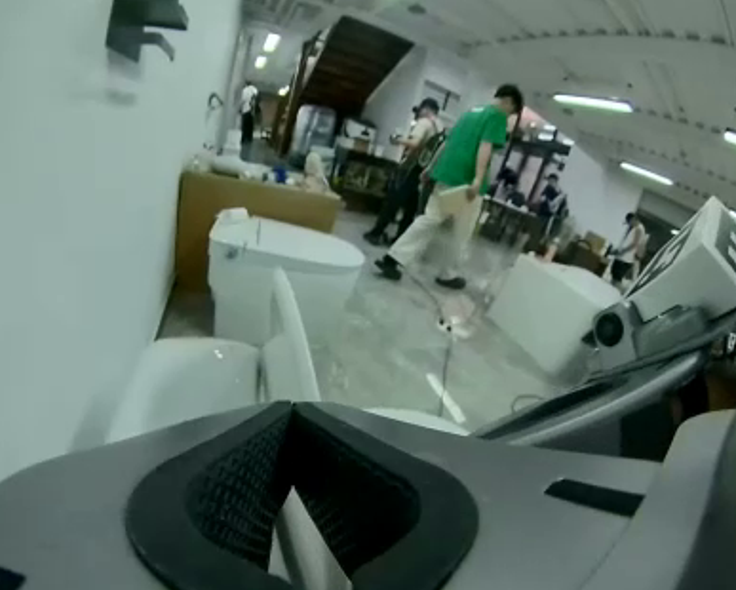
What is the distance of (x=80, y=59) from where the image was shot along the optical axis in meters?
0.17

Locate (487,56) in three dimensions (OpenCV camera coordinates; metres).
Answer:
(1.898, -3.213, 3.293)

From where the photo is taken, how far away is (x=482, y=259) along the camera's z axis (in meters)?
3.83

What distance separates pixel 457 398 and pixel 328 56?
4861 mm

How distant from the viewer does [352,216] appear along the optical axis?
379.3cm

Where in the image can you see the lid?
(288, 335)

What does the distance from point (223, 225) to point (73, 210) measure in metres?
0.80

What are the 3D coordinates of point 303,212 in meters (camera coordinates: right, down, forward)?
(-0.311, -0.413, 1.367)

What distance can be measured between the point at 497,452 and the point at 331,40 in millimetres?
5047

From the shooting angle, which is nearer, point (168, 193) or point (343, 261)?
point (168, 193)

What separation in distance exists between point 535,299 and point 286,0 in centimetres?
423.5

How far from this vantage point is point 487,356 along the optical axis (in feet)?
6.15

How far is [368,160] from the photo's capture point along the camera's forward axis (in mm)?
3749

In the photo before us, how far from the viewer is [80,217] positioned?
27.7 centimetres

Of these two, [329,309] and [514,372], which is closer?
[329,309]

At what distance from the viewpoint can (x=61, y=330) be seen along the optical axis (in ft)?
0.85

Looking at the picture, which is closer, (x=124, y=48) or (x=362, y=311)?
(x=124, y=48)

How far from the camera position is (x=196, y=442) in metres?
0.07

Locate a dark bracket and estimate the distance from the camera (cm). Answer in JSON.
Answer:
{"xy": [147, 19], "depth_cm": 27.4}
